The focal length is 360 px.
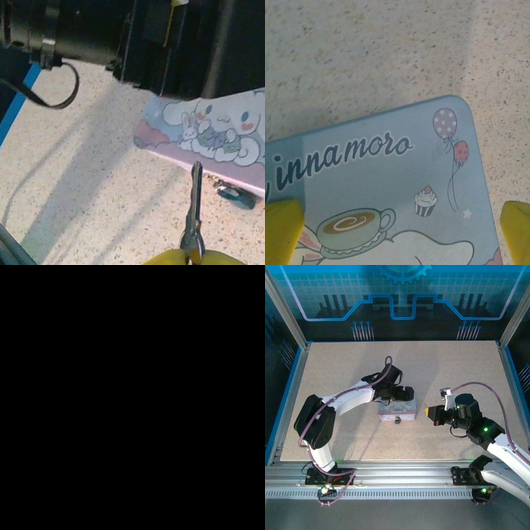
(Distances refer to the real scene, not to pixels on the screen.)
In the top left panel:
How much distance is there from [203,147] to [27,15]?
14.8 centimetres

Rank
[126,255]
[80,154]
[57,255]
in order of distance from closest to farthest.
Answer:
[126,255], [57,255], [80,154]

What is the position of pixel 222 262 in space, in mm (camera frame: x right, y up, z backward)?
(21, -30, -81)

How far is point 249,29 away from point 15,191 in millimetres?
514

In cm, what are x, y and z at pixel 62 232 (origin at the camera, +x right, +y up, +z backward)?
(-8.7, -12.6, -47.1)

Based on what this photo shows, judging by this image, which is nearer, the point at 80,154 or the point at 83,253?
the point at 83,253

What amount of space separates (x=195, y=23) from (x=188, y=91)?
0.031 metres

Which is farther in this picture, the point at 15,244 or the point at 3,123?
the point at 3,123

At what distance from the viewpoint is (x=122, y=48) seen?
0.619ft

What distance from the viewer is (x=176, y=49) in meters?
0.164

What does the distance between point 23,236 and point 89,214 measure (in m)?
0.138

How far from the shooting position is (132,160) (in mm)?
431

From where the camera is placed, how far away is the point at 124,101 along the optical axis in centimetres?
49.0

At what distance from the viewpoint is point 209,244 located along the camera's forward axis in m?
0.312

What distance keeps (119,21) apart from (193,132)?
0.118 m

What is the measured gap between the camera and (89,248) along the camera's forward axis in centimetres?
42.2

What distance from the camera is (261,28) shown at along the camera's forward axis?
0.530 feet

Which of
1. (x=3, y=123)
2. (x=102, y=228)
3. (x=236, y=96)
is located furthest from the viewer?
(x=3, y=123)

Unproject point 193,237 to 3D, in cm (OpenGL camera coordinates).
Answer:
(1.5, -2.6, -8.8)

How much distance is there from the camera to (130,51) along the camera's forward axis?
0.173 metres

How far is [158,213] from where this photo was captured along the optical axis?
14.53 inches

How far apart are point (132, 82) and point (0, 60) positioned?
0.650m

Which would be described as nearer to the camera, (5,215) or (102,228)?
(102,228)
